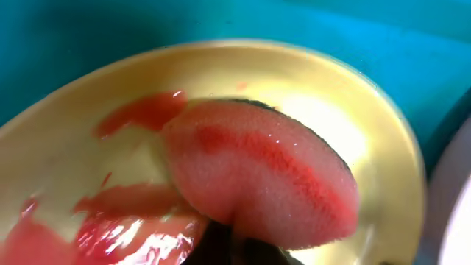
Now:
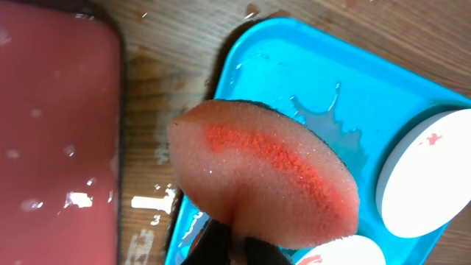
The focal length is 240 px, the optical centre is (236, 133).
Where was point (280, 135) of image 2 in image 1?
moved
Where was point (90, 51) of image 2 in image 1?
out of view
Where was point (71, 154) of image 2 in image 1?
out of view
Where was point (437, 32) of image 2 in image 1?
out of view
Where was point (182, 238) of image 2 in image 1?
out of view
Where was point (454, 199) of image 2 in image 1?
out of view
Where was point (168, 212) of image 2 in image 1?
out of view
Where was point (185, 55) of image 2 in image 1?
out of view
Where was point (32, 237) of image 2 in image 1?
out of view
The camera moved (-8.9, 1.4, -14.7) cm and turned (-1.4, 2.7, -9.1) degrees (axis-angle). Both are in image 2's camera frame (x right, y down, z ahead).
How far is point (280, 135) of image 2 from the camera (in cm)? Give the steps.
Match in image 1: it moved, so can't triangulate
Depth ≈ 7.6 cm
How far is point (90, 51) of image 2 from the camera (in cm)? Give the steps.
Match in image 1: out of view, so can't triangulate
Depth ≈ 16.5 cm
